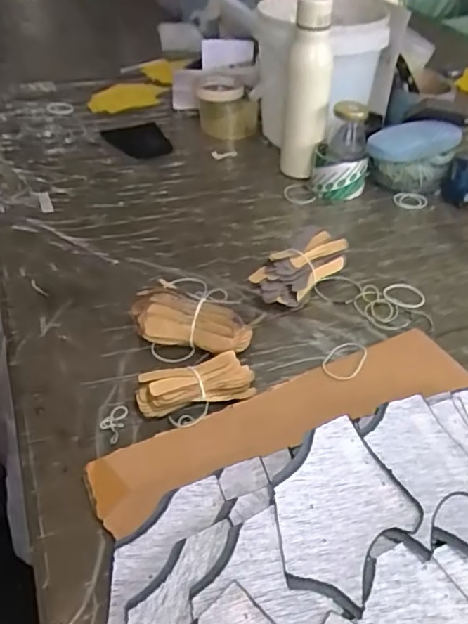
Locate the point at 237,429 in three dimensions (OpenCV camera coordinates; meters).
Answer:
(0.004, 0.106, 0.477)

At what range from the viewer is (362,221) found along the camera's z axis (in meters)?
0.754

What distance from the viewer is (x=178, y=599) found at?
1.143ft

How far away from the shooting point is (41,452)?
45.9 centimetres

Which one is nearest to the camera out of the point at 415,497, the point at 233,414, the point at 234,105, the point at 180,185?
the point at 415,497

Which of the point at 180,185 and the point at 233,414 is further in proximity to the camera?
the point at 180,185

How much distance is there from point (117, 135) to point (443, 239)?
577mm

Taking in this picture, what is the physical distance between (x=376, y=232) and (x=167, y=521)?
499 mm

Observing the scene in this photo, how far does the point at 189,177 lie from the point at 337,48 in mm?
287

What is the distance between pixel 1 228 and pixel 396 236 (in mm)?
530

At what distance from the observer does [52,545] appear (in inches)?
15.62

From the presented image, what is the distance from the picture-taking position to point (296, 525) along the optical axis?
37.5cm

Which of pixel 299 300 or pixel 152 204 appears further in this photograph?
pixel 152 204

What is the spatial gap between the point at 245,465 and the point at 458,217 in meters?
0.527

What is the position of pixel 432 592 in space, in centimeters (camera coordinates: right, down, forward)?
(13.1, 18.5, 33.4)

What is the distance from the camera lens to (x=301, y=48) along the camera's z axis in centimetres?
74.4

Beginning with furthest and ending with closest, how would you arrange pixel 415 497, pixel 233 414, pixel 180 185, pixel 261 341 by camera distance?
pixel 180 185 → pixel 261 341 → pixel 233 414 → pixel 415 497

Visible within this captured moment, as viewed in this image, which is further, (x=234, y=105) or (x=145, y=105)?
(x=145, y=105)

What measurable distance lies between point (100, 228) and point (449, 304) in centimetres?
45.4

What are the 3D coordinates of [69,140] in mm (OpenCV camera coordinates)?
(-276, -288, 939)

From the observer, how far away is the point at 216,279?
648mm

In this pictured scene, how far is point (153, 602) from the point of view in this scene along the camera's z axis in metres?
0.347

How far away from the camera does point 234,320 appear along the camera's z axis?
0.536 metres
